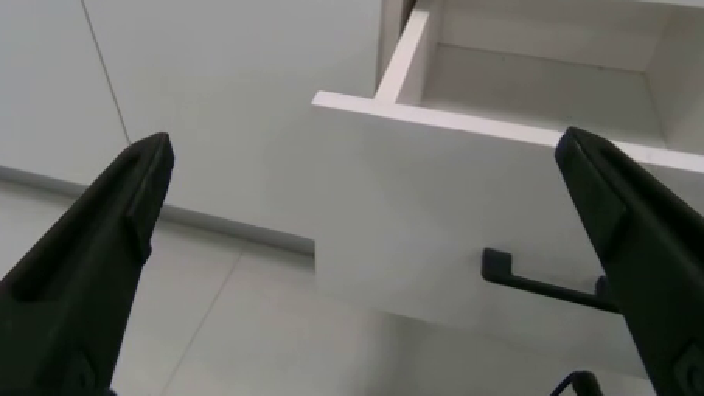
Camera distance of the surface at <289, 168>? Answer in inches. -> About 27.9 in.
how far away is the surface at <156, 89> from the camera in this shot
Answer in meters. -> About 0.678 m.
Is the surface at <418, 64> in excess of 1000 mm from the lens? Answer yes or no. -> no
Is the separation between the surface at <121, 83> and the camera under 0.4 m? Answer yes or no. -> no
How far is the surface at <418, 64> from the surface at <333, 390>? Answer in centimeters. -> They're about 48.1 cm apart.
